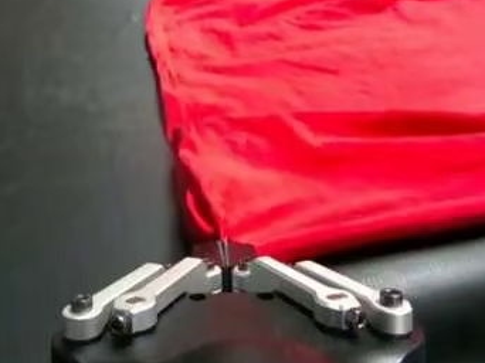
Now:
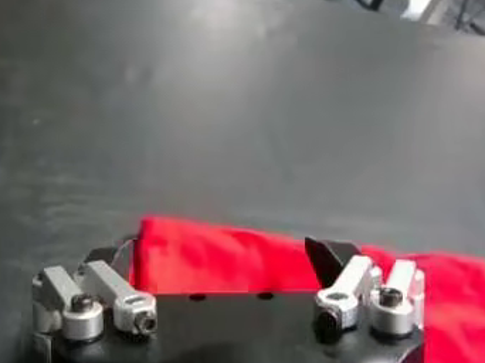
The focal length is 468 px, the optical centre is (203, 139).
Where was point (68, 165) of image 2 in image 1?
[108, 76]
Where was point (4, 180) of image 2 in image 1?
[69, 94]
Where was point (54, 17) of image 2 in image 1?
[66, 0]
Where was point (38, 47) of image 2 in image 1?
[62, 20]
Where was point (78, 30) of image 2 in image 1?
[86, 3]
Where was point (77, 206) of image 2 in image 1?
[121, 94]
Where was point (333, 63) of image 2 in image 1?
out of view
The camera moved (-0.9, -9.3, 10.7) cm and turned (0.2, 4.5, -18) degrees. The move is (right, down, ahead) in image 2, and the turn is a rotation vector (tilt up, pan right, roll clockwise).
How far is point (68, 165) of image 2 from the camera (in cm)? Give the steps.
Match in image 1: (108, 76)
Lens distortion: small
With the camera's turn undone = (108, 76) rotated by (-0.2, -4.5, 18) degrees = (94, 44)
Shift in y = 44 - 165 = -121 px
Pixels from centre = 44 - 139 = -95 px
Depth = (focal length * move down - pixels from centre * move ahead) / shift = (468 * (-9.3) - (-95) * 10.7) / (-121) = (-4352.4 - (-1016.5)) / (-121) = -3335.9 / (-121) = 27.6 cm
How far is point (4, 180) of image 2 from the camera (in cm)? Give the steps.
Match in image 1: (69, 94)
Lens distortion: small
With the camera's turn undone = (69, 94) rotated by (-0.2, -4.5, 18) degrees = (50, 49)
Shift in y = 49 - 180 = -131 px
Pixels from centre = 49 - 139 = -90 px
Depth = (focal length * move down - pixels from centre * move ahead) / shift = (468 * (-9.3) - (-90) * 10.7) / (-131) = (-4352.4 - (-963)) / (-131) = -3389.4 / (-131) = 25.9 cm
